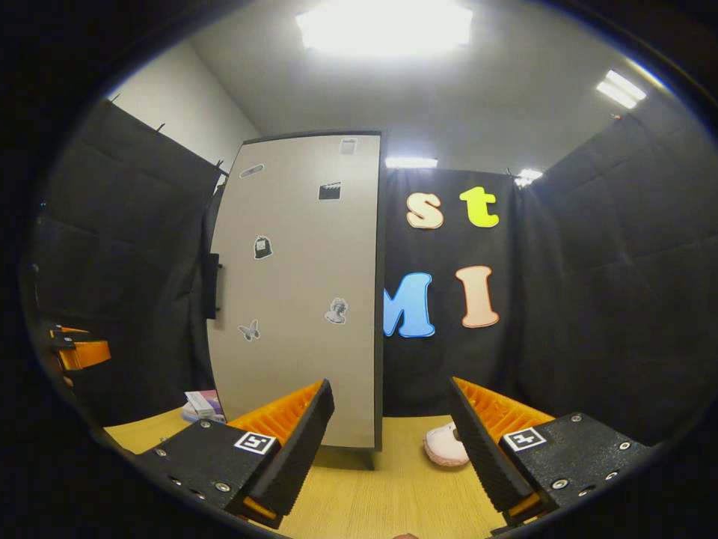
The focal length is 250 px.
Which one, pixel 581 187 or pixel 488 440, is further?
pixel 581 187

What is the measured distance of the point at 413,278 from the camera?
101.2cm

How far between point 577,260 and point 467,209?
63.9cm

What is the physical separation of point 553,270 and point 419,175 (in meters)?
0.911

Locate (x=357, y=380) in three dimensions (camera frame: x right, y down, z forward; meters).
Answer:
(-0.008, 0.227, 0.390)

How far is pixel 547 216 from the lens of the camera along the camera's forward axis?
32.40 inches

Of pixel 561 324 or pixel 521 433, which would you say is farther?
pixel 561 324

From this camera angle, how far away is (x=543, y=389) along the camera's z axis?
0.602m

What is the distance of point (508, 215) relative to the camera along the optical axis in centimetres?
105.5

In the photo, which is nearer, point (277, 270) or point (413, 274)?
point (277, 270)

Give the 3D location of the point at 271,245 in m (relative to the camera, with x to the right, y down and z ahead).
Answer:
(-0.179, -0.054, 0.460)

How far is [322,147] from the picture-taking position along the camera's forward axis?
0.499 metres

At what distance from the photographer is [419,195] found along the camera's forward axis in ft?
3.882

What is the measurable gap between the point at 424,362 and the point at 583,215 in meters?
0.962

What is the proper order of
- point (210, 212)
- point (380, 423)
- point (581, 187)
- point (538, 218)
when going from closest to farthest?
point (380, 423) < point (581, 187) < point (538, 218) < point (210, 212)

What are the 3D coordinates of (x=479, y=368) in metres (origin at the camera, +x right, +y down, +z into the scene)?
(0.500, 0.480, 0.839)

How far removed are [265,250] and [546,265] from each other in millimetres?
1036

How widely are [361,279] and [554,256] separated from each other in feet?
2.850

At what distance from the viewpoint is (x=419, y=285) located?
99.8 cm

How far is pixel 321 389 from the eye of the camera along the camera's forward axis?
139 millimetres

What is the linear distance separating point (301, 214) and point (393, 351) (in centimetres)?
73.5

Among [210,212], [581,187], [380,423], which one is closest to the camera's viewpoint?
[380,423]

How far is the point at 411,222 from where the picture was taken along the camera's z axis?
1126 mm
